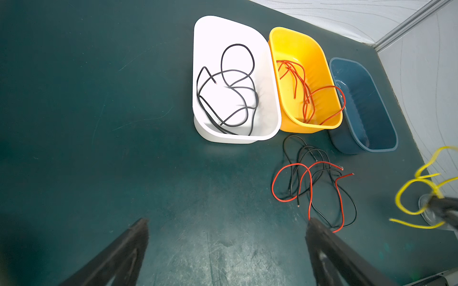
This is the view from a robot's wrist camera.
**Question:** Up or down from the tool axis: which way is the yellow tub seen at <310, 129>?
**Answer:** down

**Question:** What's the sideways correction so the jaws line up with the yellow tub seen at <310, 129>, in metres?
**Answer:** 0.18 m to the right

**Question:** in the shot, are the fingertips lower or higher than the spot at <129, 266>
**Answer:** higher

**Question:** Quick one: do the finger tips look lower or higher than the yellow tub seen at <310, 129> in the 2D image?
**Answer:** lower

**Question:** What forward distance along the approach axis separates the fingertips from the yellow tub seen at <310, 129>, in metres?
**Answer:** ~0.24 m

